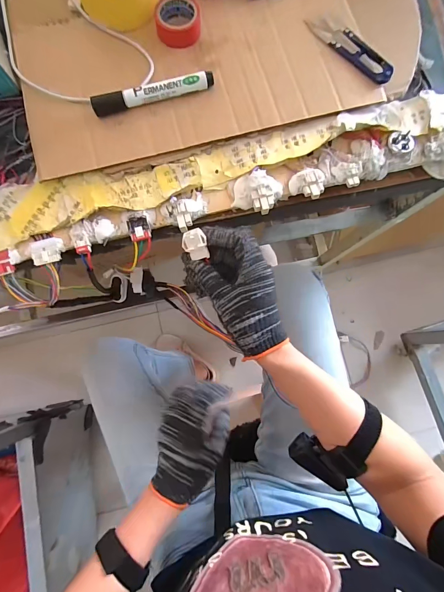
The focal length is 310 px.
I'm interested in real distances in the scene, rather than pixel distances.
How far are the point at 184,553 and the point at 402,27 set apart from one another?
710mm

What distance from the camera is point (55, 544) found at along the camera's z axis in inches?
27.88

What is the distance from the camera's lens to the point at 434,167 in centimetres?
36.4

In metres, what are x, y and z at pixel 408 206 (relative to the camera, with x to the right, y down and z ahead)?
(0.298, -0.142, 0.496)

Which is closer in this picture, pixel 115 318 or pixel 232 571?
pixel 232 571

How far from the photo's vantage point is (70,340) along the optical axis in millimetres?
1031

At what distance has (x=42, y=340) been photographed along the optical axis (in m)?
1.035

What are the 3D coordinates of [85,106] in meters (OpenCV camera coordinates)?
(-0.150, -0.209, 0.342)

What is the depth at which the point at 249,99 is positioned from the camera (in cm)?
33.8

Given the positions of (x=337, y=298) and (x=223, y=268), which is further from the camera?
(x=337, y=298)

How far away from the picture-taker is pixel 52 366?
3.391ft

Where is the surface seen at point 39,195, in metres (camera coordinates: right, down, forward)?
(-0.195, -0.107, 0.331)

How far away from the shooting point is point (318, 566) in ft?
0.759

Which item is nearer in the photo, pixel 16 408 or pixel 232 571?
pixel 232 571

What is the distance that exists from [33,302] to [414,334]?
1006 millimetres

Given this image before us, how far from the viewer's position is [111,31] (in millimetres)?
357

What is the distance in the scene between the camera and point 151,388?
1.963 feet

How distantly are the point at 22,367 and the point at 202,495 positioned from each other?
0.858 m

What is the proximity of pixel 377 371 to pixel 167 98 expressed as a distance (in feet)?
3.471

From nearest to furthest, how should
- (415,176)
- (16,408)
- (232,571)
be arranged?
(232,571), (415,176), (16,408)

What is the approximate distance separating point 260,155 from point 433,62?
258 millimetres

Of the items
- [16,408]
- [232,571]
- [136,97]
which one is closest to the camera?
[232,571]

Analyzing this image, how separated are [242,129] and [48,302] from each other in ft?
0.938
